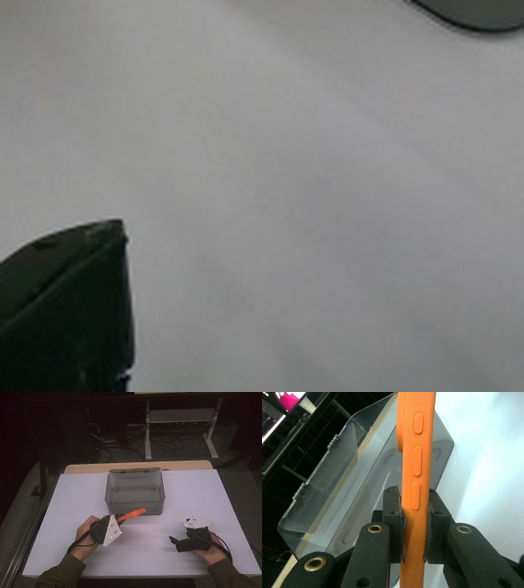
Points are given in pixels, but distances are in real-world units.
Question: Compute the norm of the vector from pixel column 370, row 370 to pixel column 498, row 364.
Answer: 27 mm

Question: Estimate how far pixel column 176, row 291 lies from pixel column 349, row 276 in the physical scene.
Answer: 37 mm

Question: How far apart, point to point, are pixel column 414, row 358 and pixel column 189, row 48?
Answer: 107 mm

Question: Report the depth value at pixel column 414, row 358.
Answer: 128 mm

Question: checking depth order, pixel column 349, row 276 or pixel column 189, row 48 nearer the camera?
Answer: pixel column 349, row 276

